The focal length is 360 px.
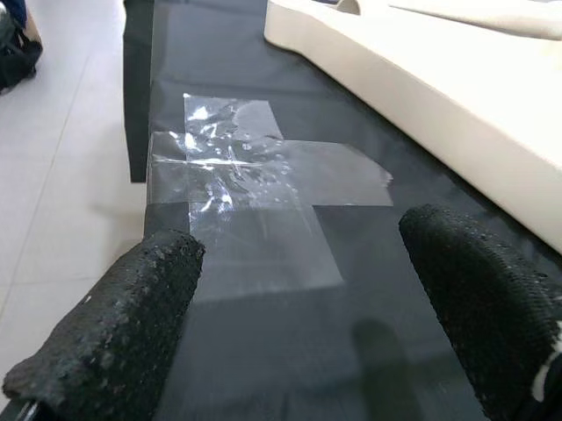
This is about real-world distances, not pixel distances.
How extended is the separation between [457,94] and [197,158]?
0.545 ft

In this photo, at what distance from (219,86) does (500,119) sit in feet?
0.62

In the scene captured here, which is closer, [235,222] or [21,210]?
[235,222]

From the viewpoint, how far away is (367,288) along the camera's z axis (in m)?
0.15

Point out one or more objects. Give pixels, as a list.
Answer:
- crumpled clear plastic bag (255, 193)

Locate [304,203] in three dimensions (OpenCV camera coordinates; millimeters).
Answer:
(9, -4, 188)

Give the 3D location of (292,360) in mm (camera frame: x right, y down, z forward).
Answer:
(2, 53, 124)

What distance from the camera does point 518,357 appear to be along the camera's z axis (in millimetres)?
61

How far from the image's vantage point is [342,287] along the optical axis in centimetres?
15.2

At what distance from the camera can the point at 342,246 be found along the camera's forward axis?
0.17m

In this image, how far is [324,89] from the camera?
297 millimetres

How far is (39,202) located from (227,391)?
3.595 ft

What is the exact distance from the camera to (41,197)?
991mm

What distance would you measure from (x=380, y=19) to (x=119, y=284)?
1.250ft

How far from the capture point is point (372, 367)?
0.417ft

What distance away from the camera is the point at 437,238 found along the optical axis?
0.09 meters

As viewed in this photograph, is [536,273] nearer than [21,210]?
Yes

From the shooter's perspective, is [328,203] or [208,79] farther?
[208,79]
